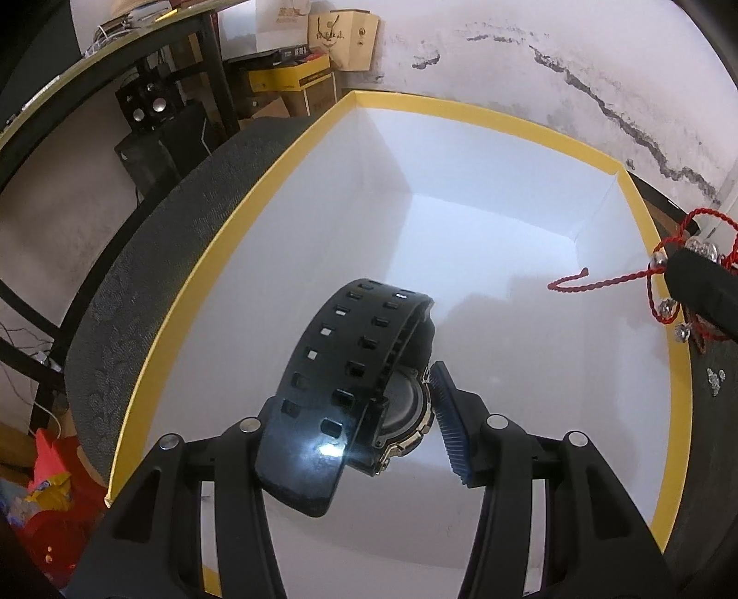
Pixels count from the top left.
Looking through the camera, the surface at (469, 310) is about 20.2cm away.
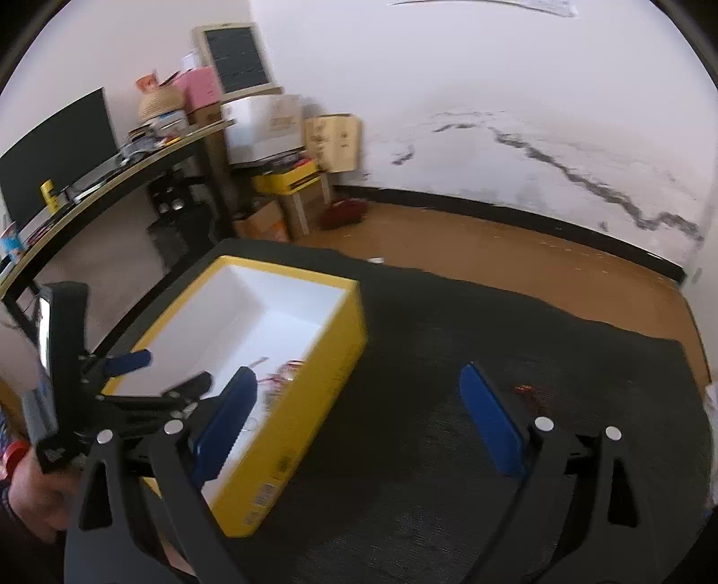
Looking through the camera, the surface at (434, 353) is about 35.0cm away.
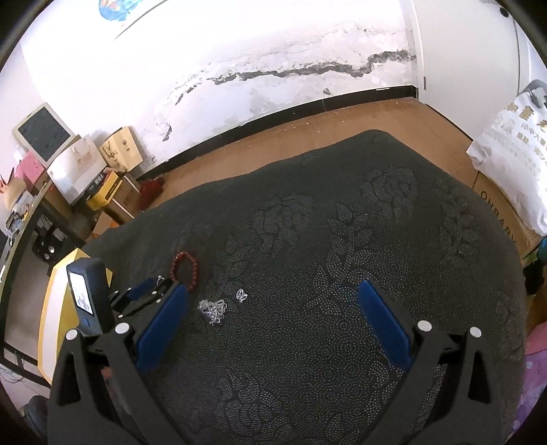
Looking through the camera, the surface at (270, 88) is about 119.8cm away.
